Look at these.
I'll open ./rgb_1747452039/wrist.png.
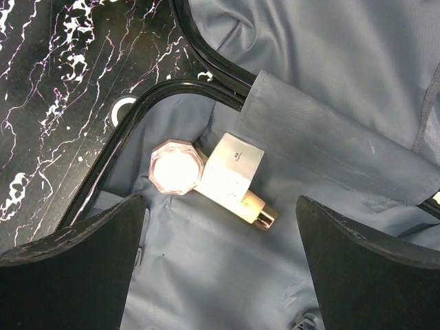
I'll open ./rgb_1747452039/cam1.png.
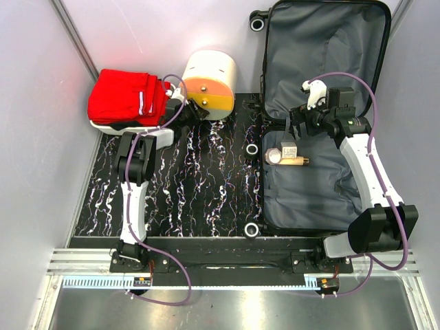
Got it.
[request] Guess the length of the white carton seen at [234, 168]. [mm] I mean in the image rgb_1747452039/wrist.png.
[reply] 88
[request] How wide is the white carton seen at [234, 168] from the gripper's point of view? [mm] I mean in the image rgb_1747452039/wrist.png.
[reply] 55
